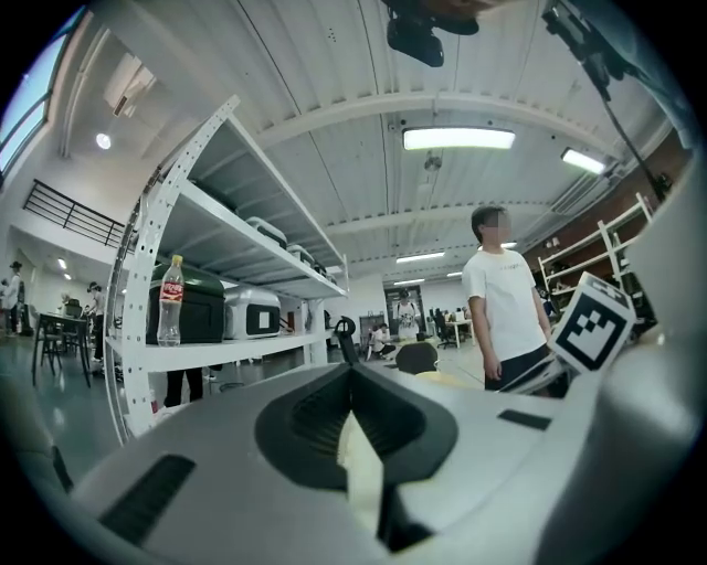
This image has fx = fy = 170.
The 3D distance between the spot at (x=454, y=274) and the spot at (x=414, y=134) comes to 15.4 ft.
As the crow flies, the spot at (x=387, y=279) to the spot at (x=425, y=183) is 11.5 ft.
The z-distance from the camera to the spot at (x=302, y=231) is 4.3 ft.
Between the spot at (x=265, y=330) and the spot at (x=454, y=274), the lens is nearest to the spot at (x=265, y=330).
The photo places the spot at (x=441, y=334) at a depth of 14.9 ft.
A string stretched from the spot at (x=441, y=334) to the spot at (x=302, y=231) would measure 16.1 ft.
